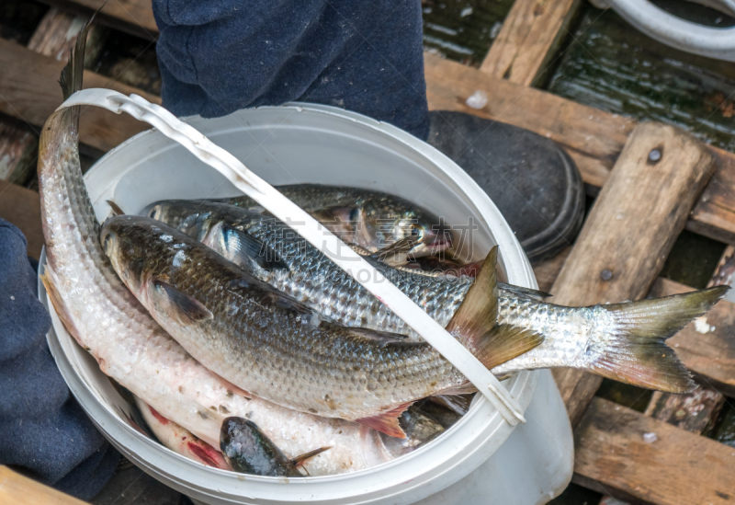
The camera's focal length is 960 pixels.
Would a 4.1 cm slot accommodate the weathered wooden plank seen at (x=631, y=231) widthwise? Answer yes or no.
no
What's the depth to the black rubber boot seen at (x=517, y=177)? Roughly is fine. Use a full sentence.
The camera sees the black rubber boot seen at (x=517, y=177) at a depth of 84 cm.
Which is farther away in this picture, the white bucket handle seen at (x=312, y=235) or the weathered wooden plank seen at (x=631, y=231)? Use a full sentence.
Of the white bucket handle seen at (x=312, y=235) and the weathered wooden plank seen at (x=631, y=231), the one with the larger depth is the weathered wooden plank.
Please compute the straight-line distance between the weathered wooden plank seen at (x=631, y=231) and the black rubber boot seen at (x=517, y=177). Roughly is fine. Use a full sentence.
A straight line from the weathered wooden plank seen at (x=631, y=231) to the black rubber boot seen at (x=517, y=177) would be 11 cm long.
